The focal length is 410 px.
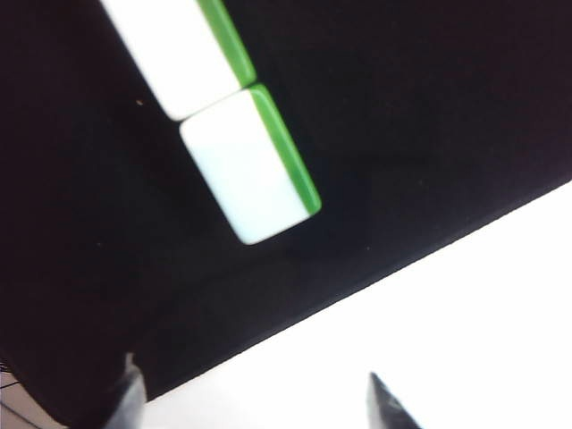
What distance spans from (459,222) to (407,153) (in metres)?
0.03

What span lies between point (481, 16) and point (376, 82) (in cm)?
3.7

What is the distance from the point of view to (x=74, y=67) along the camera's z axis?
121mm

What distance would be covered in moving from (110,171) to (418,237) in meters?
0.11

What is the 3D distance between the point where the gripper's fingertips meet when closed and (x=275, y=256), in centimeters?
5.2

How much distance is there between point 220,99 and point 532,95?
10.8 cm

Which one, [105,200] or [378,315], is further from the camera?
[378,315]

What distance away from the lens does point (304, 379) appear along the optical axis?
16.2 cm

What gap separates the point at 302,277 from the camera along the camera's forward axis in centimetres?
14.6

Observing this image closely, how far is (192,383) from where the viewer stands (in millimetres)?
158

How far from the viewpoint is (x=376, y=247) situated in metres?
0.14

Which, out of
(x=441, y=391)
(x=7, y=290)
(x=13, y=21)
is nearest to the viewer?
(x=13, y=21)

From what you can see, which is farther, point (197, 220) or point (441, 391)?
point (441, 391)

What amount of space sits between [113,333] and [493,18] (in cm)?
16.4

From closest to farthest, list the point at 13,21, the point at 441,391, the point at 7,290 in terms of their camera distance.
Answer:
the point at 13,21 < the point at 7,290 < the point at 441,391

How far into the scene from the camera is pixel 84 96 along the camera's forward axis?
12.3 centimetres

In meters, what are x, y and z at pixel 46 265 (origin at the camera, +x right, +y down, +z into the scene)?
(-0.082, 0.018, 0.137)

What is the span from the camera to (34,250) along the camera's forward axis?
135 mm

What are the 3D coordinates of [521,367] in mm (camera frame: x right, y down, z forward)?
(96, 64, 170)

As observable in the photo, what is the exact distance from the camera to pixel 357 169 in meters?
0.14

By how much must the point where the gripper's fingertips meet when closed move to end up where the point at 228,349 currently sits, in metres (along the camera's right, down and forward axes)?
(-0.014, 0.014, 0.056)

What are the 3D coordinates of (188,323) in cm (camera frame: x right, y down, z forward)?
(-3.7, 4.0, 14.7)

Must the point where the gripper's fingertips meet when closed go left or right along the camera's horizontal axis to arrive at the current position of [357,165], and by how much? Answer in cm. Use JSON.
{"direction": "right", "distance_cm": 3.1}

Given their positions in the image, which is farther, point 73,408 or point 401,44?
point 73,408

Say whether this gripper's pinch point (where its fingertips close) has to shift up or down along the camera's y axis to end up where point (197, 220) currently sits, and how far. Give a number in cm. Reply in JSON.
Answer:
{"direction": "up", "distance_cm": 3.5}

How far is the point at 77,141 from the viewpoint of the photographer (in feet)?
0.42

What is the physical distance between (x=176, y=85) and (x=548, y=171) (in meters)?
0.13
